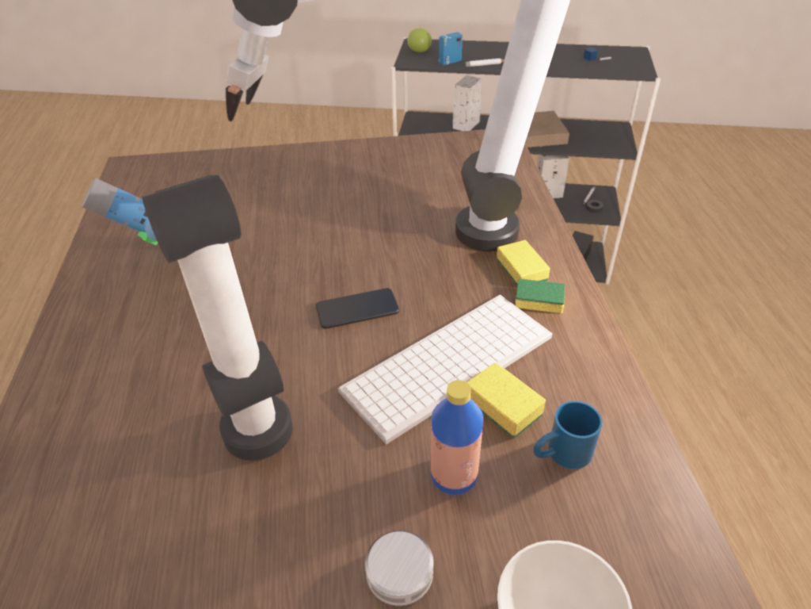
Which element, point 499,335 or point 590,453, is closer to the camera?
point 590,453

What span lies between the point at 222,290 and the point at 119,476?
1.185ft

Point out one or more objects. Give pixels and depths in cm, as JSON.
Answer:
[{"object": "bottle", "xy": [455, 440], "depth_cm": 82.9}, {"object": "can", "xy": [399, 568], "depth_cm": 80.2}]

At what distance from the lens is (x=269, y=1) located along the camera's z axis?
960 mm

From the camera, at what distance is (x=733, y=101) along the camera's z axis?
3464 millimetres

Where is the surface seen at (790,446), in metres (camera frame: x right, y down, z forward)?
(1.195, 0.442, 2.024)

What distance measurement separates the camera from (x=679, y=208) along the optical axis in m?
2.986

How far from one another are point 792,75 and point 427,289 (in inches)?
121.05

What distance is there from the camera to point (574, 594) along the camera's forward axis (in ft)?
2.636

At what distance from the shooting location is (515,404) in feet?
3.231

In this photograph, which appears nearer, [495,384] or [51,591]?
[51,591]

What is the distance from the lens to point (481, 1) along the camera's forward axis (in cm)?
331.5

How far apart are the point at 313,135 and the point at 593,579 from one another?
3129 millimetres

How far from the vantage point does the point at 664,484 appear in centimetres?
92.1

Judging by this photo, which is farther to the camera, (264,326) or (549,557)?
(264,326)

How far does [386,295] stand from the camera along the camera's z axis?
1215 mm

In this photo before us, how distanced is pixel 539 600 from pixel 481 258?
68.0 centimetres

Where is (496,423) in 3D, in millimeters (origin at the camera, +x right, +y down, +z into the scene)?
(140, 183, 998)
